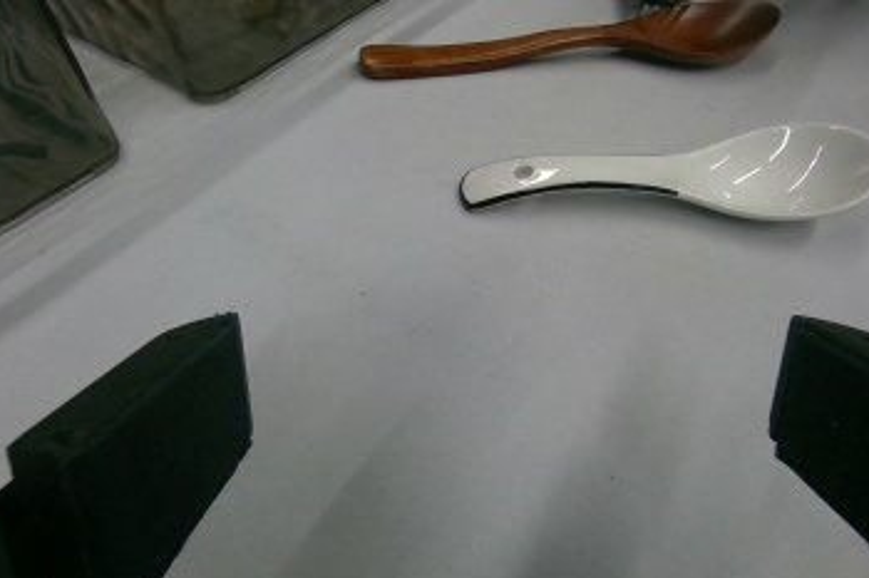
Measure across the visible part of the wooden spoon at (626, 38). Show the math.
Actual size: about 17.2 cm
Endpoints: (360, 55), (771, 30)
Size in pixels = sqrt((771 - 360)^2 + (55 - 30)^2) = 412 px
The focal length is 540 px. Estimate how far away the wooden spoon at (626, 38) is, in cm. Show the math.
Distance from the camera = focal length * actual size / size in pixels = 540 * 17.2 / 412 = 22.5 cm
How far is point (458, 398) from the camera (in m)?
0.137
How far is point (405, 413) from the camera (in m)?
0.133
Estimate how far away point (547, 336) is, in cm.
15.0
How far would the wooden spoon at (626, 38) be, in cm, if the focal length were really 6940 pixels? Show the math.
Distance from the camera = focal length * actual size / size in pixels = 6940 * 17.2 / 412 = 289.7 cm
